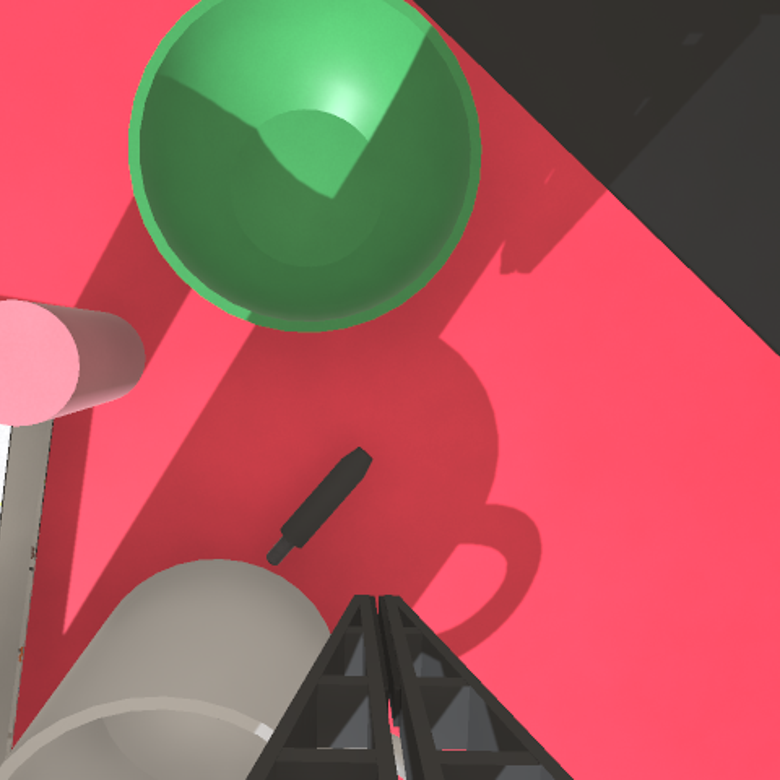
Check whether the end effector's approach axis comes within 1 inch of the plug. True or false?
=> true
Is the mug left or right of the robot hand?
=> Confirmed: left.
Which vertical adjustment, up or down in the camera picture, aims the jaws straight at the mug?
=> Looks like down.
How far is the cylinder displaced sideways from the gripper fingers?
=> From here, 3.2 inches left.
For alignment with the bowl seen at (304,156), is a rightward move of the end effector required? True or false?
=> false
